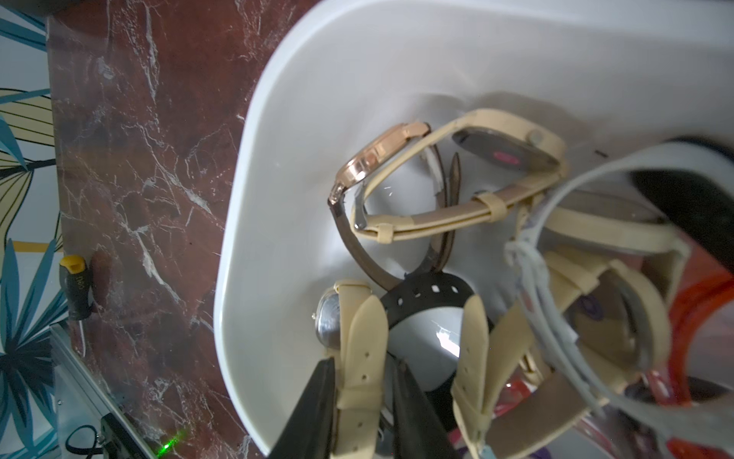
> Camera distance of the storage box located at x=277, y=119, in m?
Approx. 0.088 m.
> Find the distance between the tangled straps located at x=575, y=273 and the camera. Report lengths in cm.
Approx. 7.9 cm.
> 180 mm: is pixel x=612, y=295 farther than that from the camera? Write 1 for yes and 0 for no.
0
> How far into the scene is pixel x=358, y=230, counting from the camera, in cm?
Approx. 9.3 cm.
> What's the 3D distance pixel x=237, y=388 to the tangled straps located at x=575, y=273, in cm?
Approx. 13.8 cm.
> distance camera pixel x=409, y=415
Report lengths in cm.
Approx. 6.9 cm.
